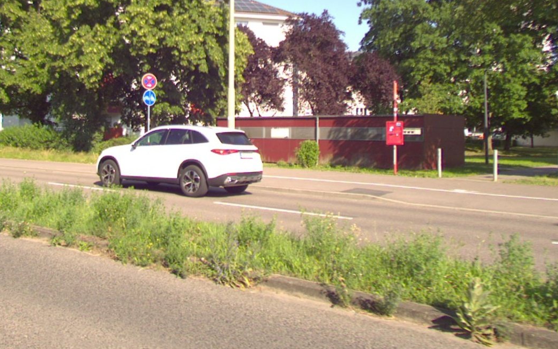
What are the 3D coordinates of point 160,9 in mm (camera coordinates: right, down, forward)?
(-6038, -8174, 26051)

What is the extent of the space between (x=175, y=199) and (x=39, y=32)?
25.9m

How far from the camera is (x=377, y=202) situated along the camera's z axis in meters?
12.9

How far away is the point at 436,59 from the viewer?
174 feet

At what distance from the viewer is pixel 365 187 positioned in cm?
1476

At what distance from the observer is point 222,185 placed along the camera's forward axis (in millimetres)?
11562

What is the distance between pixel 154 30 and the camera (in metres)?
24.1

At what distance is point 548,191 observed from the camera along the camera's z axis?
48.2 ft

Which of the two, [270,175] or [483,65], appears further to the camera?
[483,65]

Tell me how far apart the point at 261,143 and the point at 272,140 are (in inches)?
22.3

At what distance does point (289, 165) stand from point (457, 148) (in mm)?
14787

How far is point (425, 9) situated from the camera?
5558cm

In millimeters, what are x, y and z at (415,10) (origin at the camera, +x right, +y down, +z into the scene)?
(12939, -15285, 52132)

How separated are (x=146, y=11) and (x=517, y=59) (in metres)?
34.7

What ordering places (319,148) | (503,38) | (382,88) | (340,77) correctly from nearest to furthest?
(319,148), (340,77), (382,88), (503,38)

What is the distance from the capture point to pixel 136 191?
1294 cm

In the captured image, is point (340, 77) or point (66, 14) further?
point (340, 77)

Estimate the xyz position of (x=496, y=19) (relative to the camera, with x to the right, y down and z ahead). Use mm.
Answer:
(6768, -4800, 17643)

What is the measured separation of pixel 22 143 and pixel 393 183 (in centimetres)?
2406

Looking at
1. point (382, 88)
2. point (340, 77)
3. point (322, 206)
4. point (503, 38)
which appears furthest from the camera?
point (503, 38)

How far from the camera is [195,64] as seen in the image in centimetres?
2643

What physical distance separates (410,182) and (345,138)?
26.5 ft
